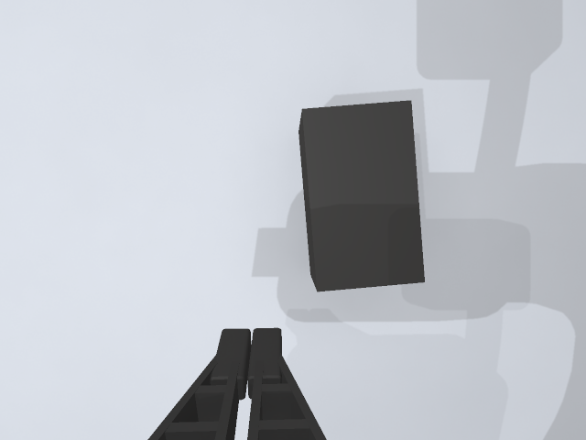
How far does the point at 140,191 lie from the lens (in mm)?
153

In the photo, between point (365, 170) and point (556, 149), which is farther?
point (556, 149)

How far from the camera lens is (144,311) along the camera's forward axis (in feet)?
0.51

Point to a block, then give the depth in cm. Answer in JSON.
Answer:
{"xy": [361, 195], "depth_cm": 12.1}

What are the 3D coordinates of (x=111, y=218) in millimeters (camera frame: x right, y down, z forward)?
(-83, -1, 153)

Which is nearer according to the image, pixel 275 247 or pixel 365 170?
pixel 365 170

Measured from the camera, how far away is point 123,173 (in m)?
0.15

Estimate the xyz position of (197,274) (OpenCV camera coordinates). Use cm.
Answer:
(-4.4, 2.5, 15.5)

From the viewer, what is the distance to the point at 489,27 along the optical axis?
155 mm

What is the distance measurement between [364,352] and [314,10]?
16.0 cm

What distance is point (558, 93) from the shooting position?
0.16 meters

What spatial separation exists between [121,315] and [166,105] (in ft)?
0.32

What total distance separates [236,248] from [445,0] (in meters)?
0.15

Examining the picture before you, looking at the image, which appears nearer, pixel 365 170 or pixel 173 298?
pixel 365 170

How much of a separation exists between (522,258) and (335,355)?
0.10 m

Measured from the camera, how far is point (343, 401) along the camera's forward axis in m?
0.16

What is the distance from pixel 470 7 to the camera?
0.506 ft

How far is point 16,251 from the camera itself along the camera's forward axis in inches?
6.01
